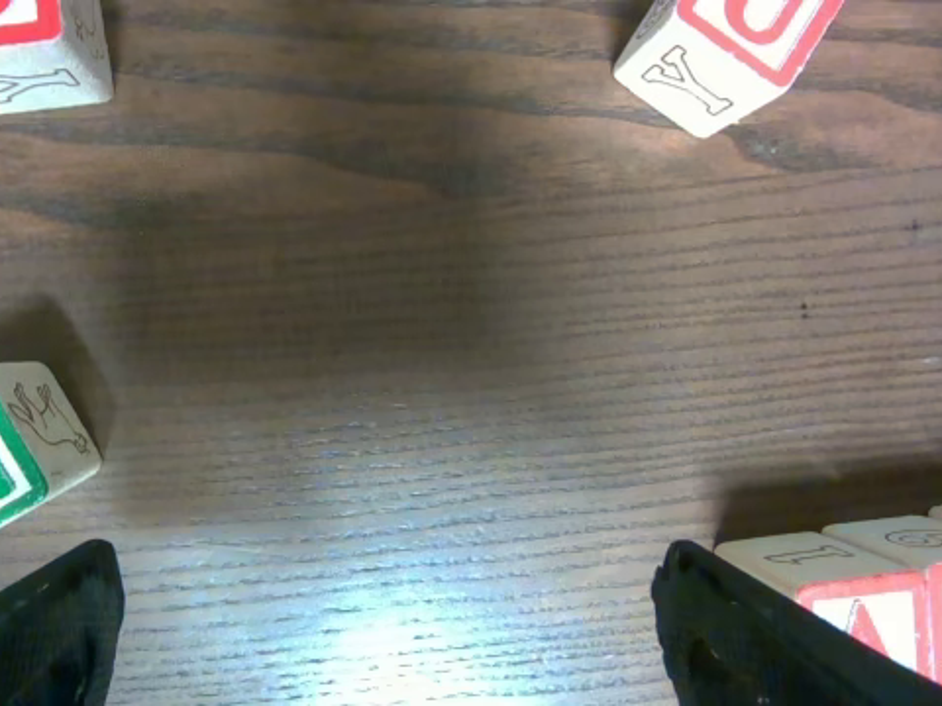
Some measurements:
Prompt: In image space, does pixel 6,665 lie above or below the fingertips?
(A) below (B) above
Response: A

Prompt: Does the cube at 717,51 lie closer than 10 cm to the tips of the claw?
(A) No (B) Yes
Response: A

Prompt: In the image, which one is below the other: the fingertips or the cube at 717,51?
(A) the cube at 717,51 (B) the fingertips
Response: B

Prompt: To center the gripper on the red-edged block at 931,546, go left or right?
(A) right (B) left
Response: A

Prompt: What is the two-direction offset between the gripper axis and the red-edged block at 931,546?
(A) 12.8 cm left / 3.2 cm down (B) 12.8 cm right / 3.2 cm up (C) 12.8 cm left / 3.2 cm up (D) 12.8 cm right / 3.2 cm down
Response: D

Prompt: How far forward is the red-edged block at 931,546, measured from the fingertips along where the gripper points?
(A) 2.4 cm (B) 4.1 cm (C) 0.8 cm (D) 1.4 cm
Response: B

